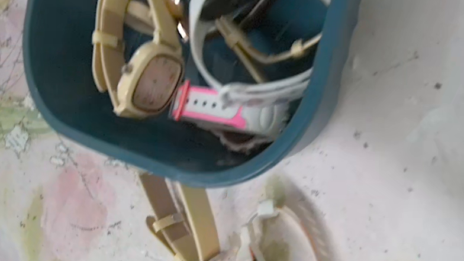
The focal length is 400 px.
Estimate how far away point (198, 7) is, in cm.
17.1
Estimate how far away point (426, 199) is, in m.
0.183
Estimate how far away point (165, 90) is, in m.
0.198
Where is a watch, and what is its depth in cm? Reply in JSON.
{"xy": [142, 83], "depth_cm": 18.4}
